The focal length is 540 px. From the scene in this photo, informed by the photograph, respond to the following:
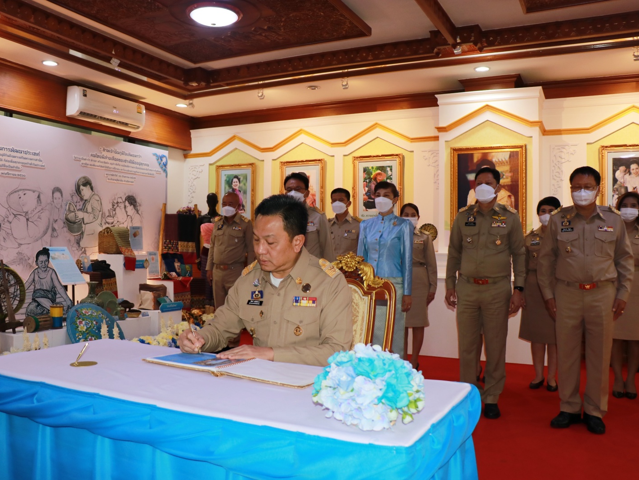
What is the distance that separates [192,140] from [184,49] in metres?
3.20

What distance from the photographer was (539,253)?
404cm

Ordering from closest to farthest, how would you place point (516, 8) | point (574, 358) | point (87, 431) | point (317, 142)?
point (87, 431) → point (574, 358) → point (516, 8) → point (317, 142)

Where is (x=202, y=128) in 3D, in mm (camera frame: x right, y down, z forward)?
(-2073, -1965, 9521)

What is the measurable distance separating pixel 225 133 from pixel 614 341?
6.70 metres

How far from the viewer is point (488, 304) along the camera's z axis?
4305mm

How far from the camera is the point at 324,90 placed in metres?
7.72

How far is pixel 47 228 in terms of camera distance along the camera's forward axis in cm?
710

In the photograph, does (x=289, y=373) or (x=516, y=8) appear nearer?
(x=289, y=373)

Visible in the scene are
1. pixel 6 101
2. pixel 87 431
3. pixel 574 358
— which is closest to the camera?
pixel 87 431

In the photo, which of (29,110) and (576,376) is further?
(29,110)

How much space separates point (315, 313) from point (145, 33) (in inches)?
191

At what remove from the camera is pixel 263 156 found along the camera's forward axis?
8.92m

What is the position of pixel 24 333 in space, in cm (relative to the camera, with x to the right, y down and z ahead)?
(-246, 78, 447)

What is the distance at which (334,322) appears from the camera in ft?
7.46

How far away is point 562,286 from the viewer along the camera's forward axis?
3.91 metres

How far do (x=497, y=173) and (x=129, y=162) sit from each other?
6024 millimetres

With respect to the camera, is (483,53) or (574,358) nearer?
(574,358)

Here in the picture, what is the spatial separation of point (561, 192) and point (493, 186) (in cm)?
331

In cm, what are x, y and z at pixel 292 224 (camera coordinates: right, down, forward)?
(-12, -7, 234)

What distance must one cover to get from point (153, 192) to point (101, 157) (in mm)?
1121

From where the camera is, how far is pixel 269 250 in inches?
90.8

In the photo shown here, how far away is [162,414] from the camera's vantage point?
1566mm
